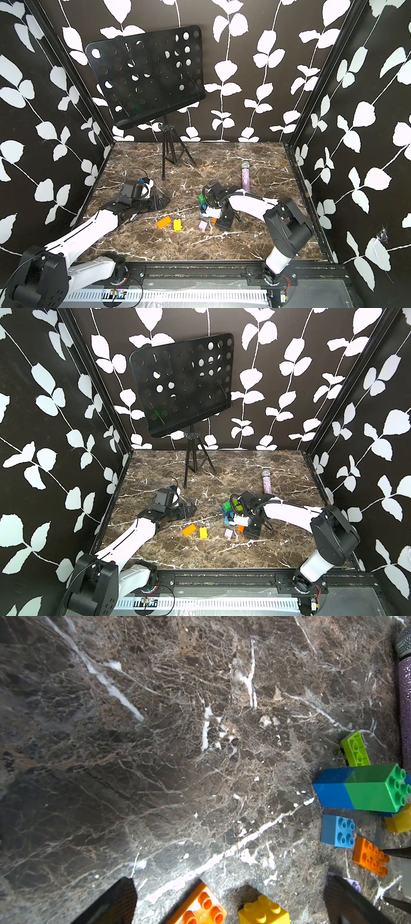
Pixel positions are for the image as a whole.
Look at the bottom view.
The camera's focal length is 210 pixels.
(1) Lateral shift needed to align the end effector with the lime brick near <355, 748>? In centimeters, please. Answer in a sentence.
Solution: The lateral shift required before the jaws line up with the lime brick near <355, 748> is 17.6 cm to the right.
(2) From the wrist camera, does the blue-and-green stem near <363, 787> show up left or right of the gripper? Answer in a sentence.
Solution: From the hand's current position, the blue-and-green stem near <363, 787> is to the right.
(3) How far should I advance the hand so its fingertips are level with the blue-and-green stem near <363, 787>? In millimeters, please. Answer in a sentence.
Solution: Along the tool axis, the blue-and-green stem near <363, 787> sits beyond the tool tip by 111 mm.
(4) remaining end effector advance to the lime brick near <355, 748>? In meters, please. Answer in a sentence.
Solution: The along-axis distance from the fingertips to the lime brick near <355, 748> works out to 0.204 m.
